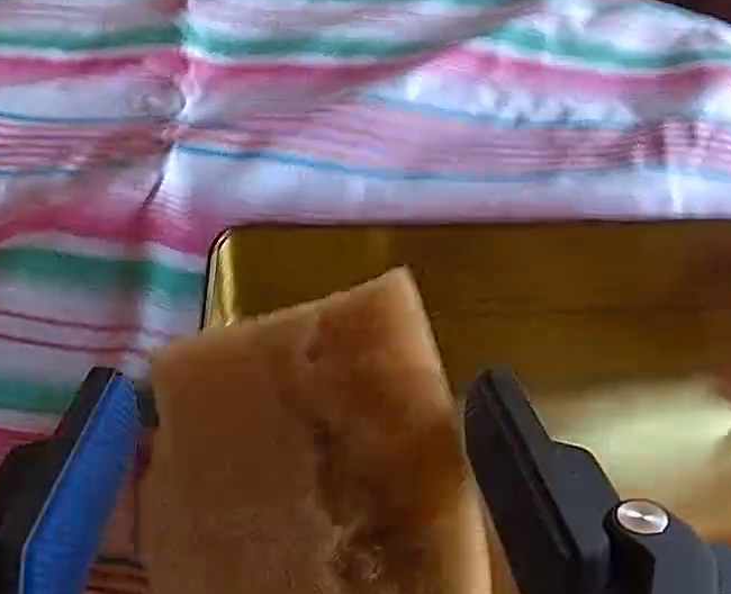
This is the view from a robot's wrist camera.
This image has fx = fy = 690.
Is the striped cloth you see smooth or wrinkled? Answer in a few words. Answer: Wrinkled, with visible creases
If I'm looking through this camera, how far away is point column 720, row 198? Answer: 10.9 inches.
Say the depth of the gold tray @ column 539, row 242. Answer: 8.0 inches.
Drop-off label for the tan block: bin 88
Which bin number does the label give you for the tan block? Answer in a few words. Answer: Bin 88
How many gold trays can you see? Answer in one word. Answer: One
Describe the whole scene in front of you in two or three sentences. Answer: A tan, sponge-like block is between the two dark jaws of my gripper, one of which has a blue inner face. Behind it is a shiny gold metal tray with rounded corners. The tray rests on a wrinkled cloth with pink, green, white and blue stripes.
